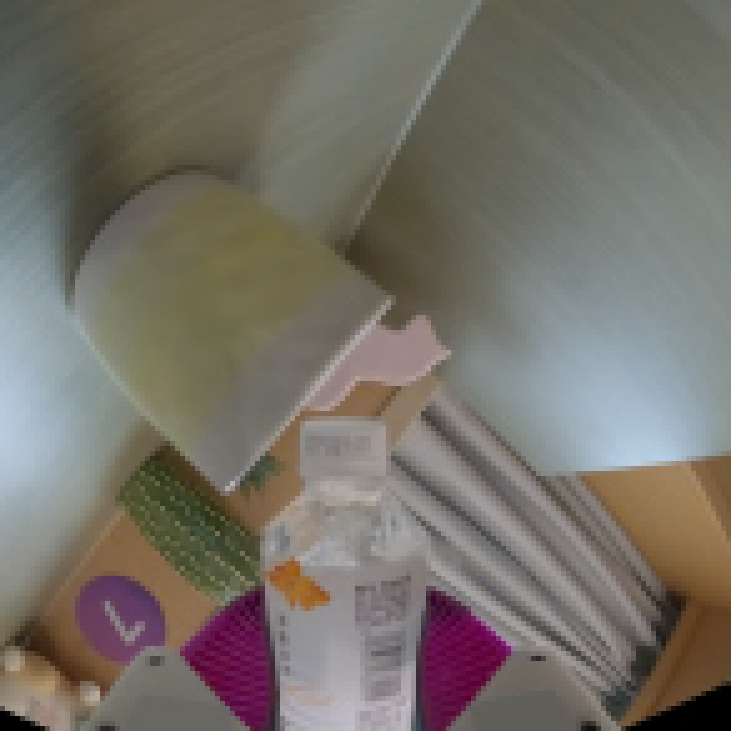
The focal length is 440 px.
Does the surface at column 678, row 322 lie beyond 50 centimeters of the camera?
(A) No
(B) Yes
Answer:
(A) No
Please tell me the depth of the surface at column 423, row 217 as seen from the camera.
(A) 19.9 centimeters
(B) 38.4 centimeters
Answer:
(B) 38.4 centimeters
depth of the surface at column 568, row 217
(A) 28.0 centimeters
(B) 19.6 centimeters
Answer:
(A) 28.0 centimeters
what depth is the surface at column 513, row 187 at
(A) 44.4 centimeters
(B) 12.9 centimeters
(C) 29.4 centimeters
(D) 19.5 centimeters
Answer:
(C) 29.4 centimeters
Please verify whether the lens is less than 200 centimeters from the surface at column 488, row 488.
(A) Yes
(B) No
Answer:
(A) Yes
